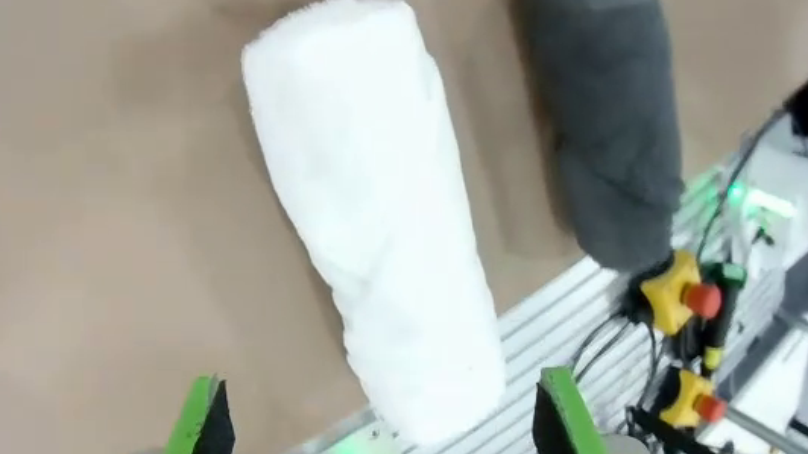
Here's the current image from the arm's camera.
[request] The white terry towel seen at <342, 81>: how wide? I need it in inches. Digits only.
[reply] 3.0
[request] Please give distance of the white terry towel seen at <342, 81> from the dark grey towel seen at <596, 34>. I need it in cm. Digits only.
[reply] 14.6
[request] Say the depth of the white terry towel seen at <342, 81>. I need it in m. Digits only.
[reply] 0.214
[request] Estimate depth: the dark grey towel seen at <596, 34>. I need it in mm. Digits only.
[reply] 263
